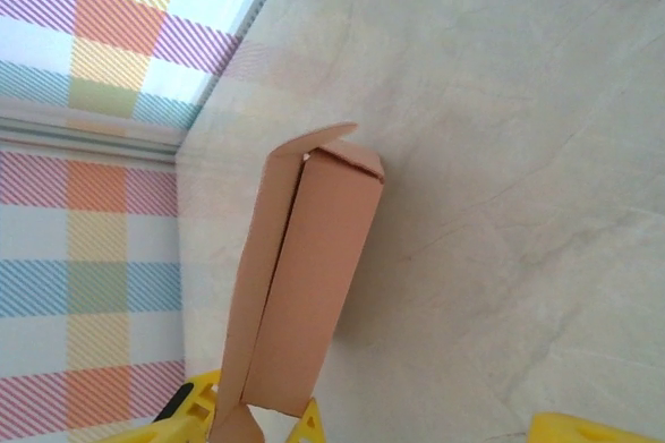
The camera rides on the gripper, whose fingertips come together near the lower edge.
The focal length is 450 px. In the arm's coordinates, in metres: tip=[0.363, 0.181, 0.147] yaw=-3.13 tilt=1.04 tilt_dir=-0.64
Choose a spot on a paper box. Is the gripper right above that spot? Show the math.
Paper box: at (321, 188)
Going straight down, the gripper lands at: (644, 376)
Offset right in the picture ≈ -0.097 m
Offset up in the picture ≈ 0.083 m
Picture right, in the arm's axes = (cos(yaw), sin(yaw)) = (cos(-3.13), sin(-3.13)) = (-1.000, -0.012)
Picture up, in the arm's axes = (-sin(yaw), cos(yaw)) = (0.012, -1.000)
Move = offset right × picture right + offset up × picture up = -0.097 × (-1.000, -0.012) + 0.083 × (0.012, -1.000) = (0.098, -0.082) m
Target = tip + move = (0.363, 0.181) + (0.098, -0.082) = (0.461, 0.099) m
Distance to move = √(0.098² + (-0.082)²) = 0.128 m
Lined up (within 0.02 m)? 0.128 ≥ 0.02, so no
